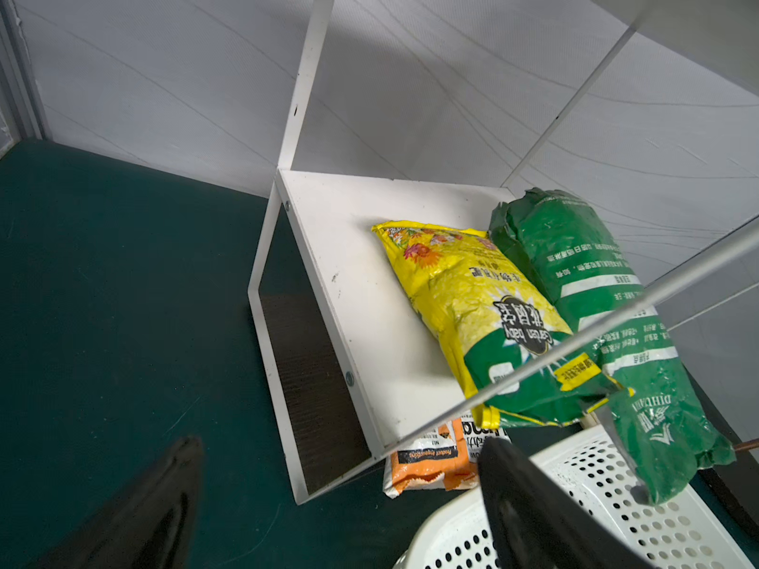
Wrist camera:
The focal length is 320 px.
| fingertip approach distance the green bag seen at (547, 230) | 0.162 meters |
| alignment offset from the gripper's centerline to the green bag seen at (547, 230) | right by 0.152 meters; up by 0.010 meters |
| fingertip distance (the yellow bag seen at (493, 323)) | 0.111 meters |
